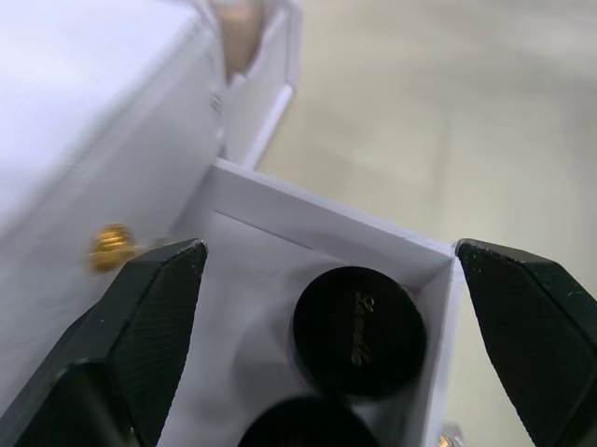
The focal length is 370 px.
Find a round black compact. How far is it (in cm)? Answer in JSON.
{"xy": [359, 339], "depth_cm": 13.2}
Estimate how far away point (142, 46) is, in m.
0.105
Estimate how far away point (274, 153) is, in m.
0.243
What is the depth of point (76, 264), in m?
0.093
